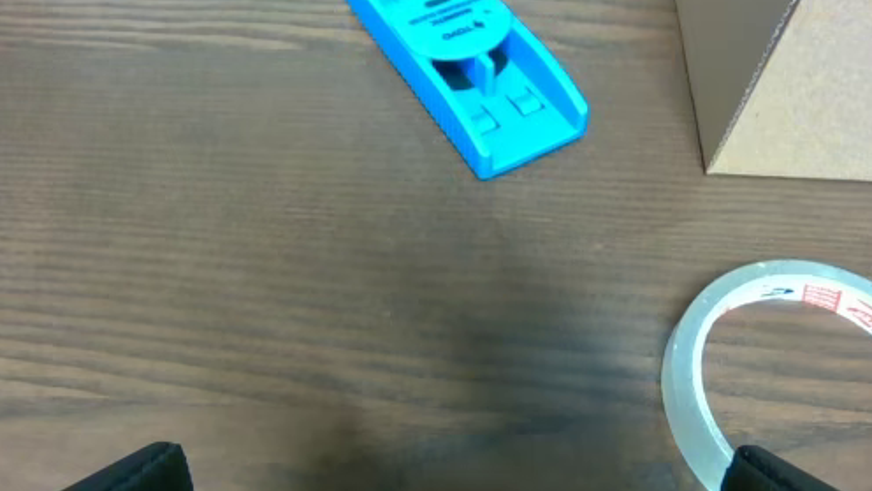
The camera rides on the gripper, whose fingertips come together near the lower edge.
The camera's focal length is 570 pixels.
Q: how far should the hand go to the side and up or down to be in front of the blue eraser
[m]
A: 0.018 m right and 0.037 m up
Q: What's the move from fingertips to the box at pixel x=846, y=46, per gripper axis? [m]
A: 0.123 m right, 0.058 m up and 0.118 m forward
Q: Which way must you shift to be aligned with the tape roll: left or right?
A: right
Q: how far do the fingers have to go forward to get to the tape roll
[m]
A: 0.106 m
